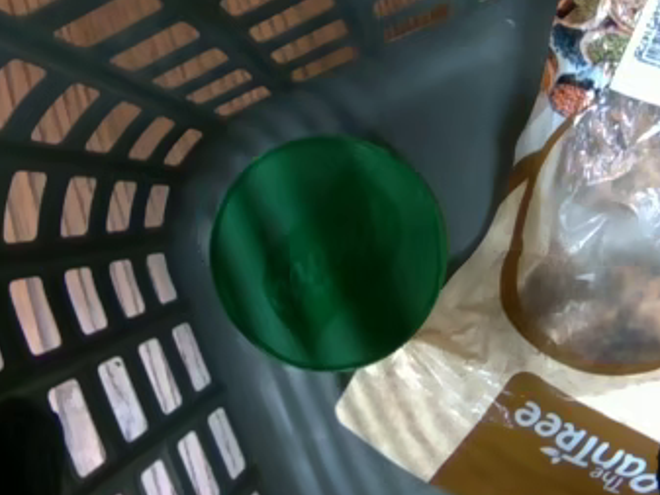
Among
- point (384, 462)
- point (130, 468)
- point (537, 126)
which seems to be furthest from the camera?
point (384, 462)

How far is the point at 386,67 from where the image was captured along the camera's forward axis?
24.4 cm

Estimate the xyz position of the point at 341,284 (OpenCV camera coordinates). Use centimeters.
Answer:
(0.3, 1.0, 17.6)

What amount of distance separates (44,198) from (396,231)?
0.336 feet

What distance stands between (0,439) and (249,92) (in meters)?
0.16

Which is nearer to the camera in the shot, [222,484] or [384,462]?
[222,484]

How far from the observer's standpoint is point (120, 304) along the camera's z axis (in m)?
0.22

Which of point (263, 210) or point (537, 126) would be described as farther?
point (537, 126)

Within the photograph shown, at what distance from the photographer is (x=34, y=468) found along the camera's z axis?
9.6 cm

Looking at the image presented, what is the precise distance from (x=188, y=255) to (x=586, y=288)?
0.15 meters

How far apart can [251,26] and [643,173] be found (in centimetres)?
13.5

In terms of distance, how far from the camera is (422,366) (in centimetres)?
22.9

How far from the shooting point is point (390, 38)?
0.23 metres

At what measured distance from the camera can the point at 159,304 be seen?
0.787 ft

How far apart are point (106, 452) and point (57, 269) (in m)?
0.06

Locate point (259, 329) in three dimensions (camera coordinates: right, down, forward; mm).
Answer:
(-19, 23, 181)

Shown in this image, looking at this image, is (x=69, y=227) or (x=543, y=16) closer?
(x=69, y=227)

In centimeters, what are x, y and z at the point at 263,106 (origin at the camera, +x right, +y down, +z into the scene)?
(-2.6, -5.5, 24.8)

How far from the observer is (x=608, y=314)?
21.2 centimetres

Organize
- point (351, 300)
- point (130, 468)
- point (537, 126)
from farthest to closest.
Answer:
point (537, 126)
point (130, 468)
point (351, 300)

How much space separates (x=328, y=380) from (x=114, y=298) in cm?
9.5

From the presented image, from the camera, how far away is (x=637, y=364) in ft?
0.67

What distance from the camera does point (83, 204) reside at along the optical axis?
0.20m
